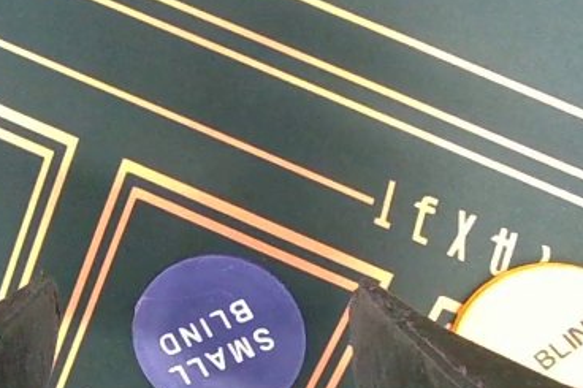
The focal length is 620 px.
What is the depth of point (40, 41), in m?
0.166
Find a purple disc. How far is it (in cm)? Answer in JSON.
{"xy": [217, 327], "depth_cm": 16.9}
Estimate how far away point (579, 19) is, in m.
0.146
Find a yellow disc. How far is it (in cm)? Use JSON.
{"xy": [556, 319], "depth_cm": 15.8}
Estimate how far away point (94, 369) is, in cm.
18.4
